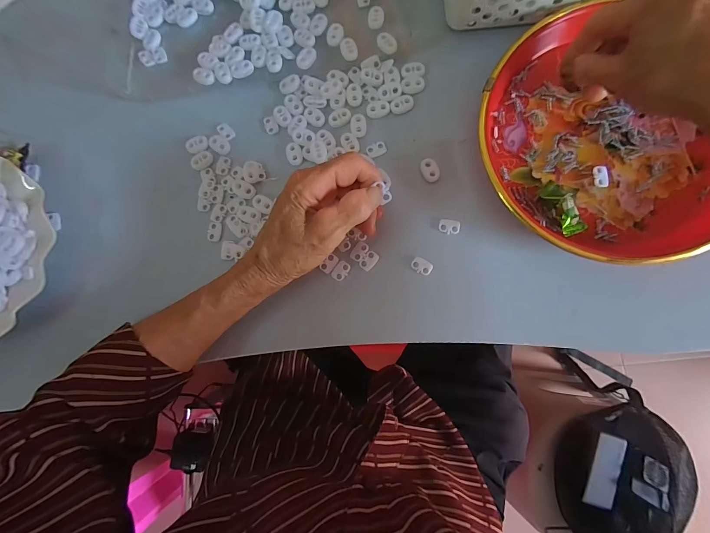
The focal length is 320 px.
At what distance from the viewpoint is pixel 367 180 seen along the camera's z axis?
0.241 m

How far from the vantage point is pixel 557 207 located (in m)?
0.268

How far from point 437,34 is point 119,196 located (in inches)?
13.59

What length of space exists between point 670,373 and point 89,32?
4.234 ft

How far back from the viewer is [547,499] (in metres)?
0.614

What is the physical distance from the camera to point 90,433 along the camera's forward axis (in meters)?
0.235

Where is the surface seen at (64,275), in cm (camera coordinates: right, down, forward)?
(-26.9, 0.8, 29.8)

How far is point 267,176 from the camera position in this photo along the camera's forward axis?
31.0 centimetres

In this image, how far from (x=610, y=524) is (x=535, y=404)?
212 mm

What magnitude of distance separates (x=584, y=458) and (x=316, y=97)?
73.5cm

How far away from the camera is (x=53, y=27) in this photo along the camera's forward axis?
1.098ft

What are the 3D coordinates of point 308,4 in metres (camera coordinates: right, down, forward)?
(-0.045, -0.256, 0.314)

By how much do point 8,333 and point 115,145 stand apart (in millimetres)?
196

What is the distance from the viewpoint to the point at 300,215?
22.6 cm

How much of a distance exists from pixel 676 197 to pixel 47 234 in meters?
0.546

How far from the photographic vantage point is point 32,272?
286 mm

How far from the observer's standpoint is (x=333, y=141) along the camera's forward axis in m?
0.304

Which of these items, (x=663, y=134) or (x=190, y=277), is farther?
(x=190, y=277)

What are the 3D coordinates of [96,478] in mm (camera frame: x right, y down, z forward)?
(-177, 145, 220)

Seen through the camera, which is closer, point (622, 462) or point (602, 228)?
point (602, 228)

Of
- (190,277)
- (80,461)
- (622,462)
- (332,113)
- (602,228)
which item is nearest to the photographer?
(80,461)

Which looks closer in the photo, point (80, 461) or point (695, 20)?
point (695, 20)

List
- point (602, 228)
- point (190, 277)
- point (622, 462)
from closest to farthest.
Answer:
1. point (602, 228)
2. point (190, 277)
3. point (622, 462)
